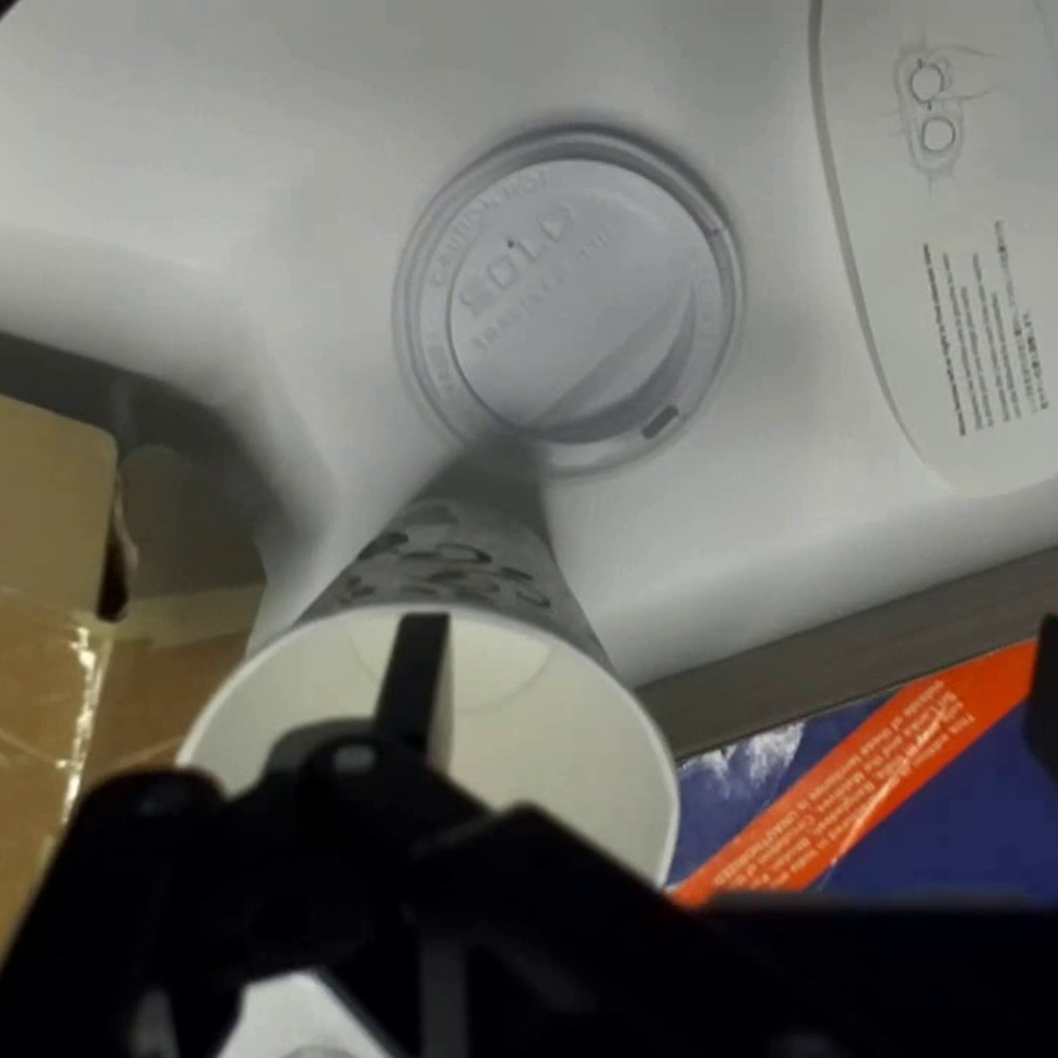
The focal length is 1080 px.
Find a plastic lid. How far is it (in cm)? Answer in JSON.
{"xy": [567, 284], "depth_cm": 27.1}
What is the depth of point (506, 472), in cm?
29.8
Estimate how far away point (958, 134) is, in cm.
27.2
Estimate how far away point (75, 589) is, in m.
0.234
